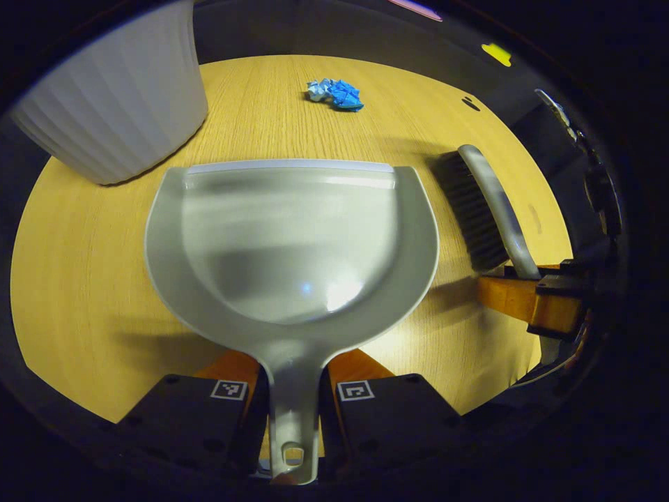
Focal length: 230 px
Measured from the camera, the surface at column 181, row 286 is 118 millimeters away.
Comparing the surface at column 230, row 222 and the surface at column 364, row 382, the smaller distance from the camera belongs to the surface at column 364, row 382.
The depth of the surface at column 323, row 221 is 164 millimeters.
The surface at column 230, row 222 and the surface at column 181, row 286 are 64 millimeters apart.
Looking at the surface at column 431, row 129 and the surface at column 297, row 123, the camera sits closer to the surface at column 297, row 123.
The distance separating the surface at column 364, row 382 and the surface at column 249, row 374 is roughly 53 millimeters.
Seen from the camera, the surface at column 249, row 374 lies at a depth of 83 millimeters.
